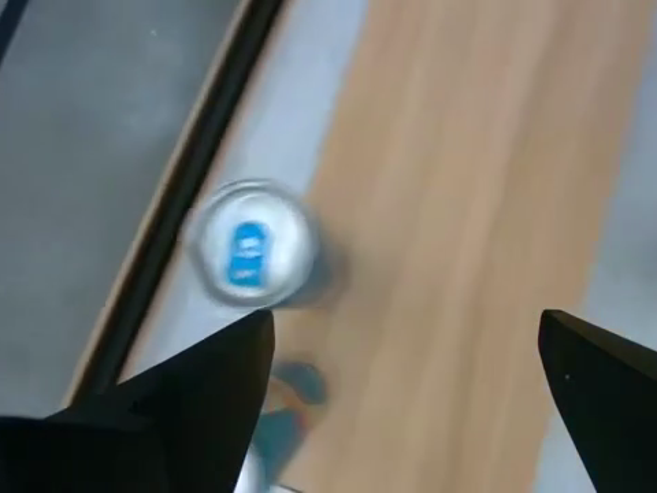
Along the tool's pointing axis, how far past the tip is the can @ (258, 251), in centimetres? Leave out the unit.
6
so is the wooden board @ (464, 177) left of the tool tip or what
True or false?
false
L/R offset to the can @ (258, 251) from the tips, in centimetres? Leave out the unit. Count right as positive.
-5
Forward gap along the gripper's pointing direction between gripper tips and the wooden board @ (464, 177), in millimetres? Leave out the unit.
204
